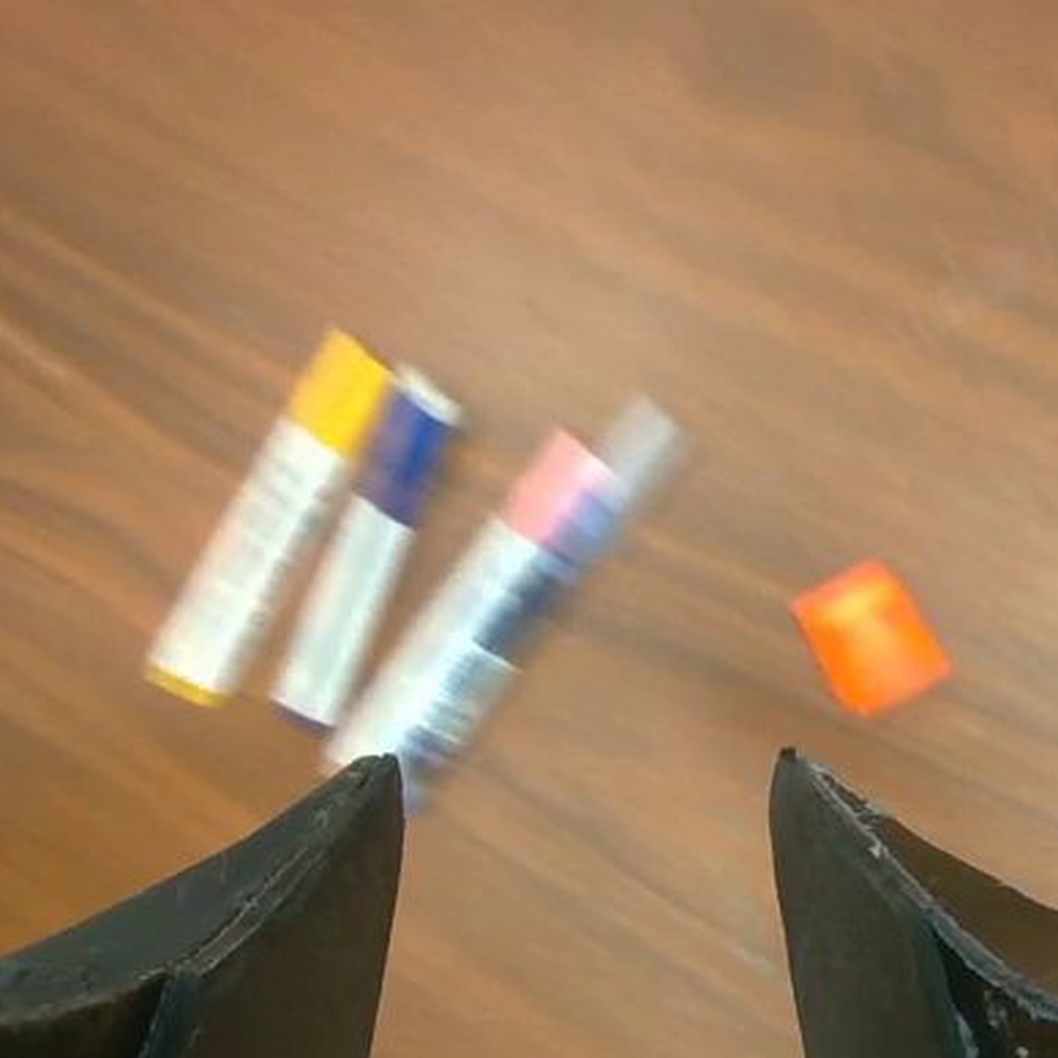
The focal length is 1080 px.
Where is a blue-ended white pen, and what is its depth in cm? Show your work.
Position in the image: (366, 552)
Endpoints: (300, 720), (433, 385)
Span in the image = sqrt((433 - 300)^2 + (720 - 385)^2) = 360 px
True span: about 10.7 cm
Depth = focal length * true span / span in the image = 1080 * 10.7 / 360 = 32.1 cm
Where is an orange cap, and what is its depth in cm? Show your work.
Position in the image: (876, 647)
Endpoints: (822, 665), (918, 613)
Span in the image = sqrt((918 - 822)^2 + (665 - 613)^2) = 109 px
True span: about 2.7 cm
Depth = focal length * true span / span in the image = 1080 * 2.7 / 109 = 26.8 cm
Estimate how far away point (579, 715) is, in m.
0.306
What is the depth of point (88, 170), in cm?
34.1
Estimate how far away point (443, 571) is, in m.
0.314
